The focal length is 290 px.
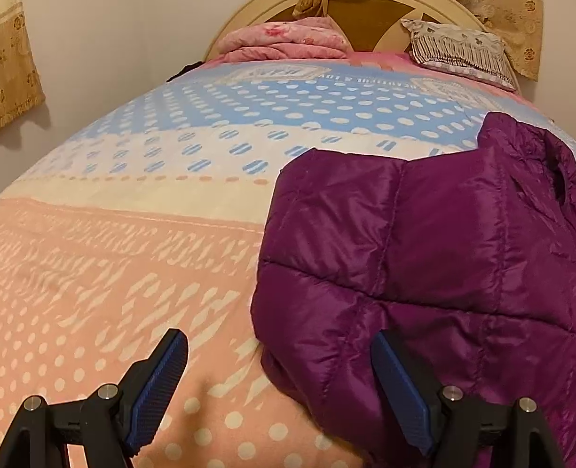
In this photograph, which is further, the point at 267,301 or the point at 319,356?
the point at 267,301

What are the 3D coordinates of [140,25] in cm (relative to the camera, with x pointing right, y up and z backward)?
(-101.3, 150.3, -145.9)

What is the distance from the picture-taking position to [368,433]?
0.309 ft

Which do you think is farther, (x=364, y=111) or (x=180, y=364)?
(x=364, y=111)

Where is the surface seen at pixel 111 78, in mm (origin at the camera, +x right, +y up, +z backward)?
(-1111, 1025, -1411)

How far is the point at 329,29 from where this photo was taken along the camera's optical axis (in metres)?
1.090

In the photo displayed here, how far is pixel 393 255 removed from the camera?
0.123 m

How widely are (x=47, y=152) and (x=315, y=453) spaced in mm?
1730

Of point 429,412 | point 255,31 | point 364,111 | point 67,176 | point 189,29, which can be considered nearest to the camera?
point 429,412

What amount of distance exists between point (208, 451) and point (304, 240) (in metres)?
0.121

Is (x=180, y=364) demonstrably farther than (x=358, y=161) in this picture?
No

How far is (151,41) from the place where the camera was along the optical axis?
1.586m

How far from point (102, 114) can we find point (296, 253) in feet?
6.245

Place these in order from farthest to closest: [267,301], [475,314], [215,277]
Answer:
1. [215,277]
2. [267,301]
3. [475,314]

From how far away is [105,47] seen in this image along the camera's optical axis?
1.268 metres

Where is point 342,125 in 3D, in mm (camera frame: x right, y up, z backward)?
(85, 169, -425)

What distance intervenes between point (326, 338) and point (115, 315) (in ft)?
0.522

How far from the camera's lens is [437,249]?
0.364 feet

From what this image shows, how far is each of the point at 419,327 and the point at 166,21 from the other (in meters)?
2.223

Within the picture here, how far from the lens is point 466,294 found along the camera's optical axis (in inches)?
3.82

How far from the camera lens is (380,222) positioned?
131 mm

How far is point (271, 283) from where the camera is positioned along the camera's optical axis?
0.452 ft

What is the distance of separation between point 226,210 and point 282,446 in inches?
8.21
